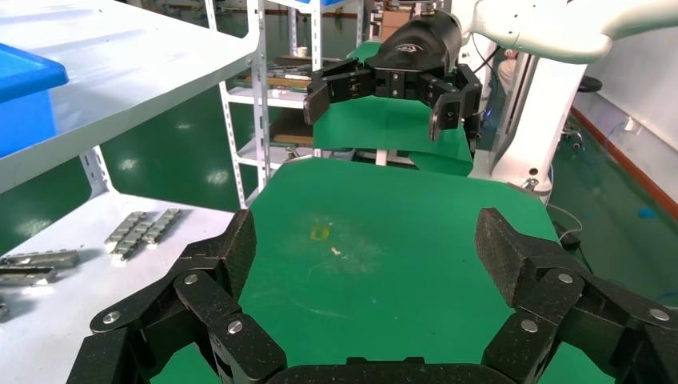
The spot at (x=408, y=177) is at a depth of 89.3 centimetres.
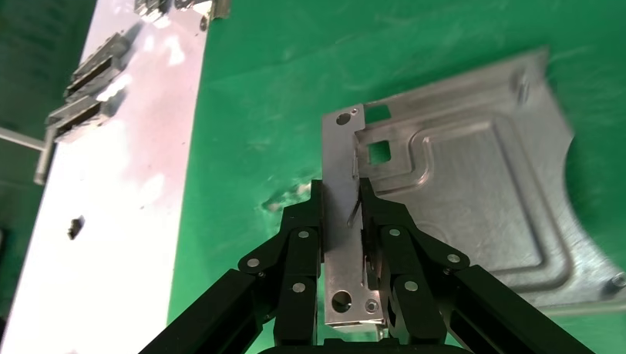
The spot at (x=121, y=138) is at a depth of 48.7 centimetres.
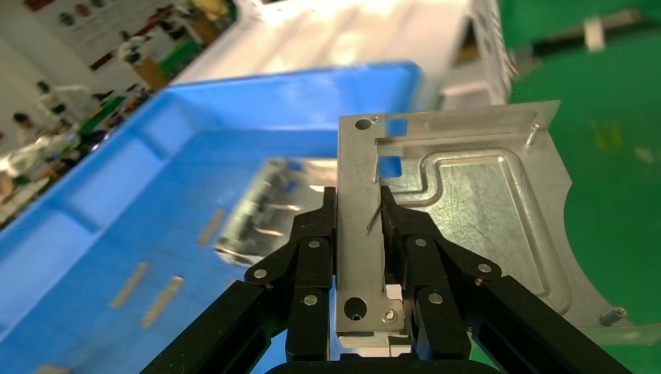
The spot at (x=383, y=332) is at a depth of 12.5 centimetres.
